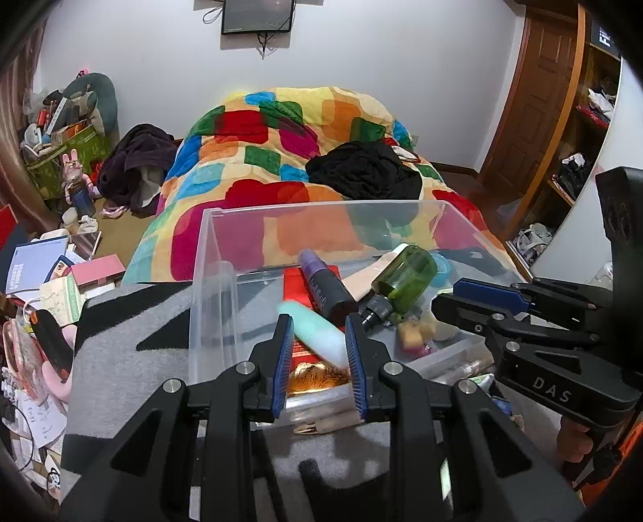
**Judging from the image, how far is the green bottle @ (406, 277) from the tan eraser @ (414, 331)?**
~4.6 cm

**Which of these is closer to the viewer: the surface at (205, 119) or the purple bottle @ (325, 289)?**
Going with the purple bottle @ (325, 289).

**distance camera the mint tube @ (317, 329)**
15.2 cm or so.

**For this image, is the camera closer to the surface at (195, 337) or not, when compared with the green bottle @ (406, 277)?**
yes

**How far from the surface at (336, 50) is the purple bottle @ (325, 289)?**
About 163.2 cm apart.

**Not the pixel distance, the real one: how far is the mint tube @ (317, 329) from the grey blanket @ (132, 361)?**
Roughly 15.2 cm.

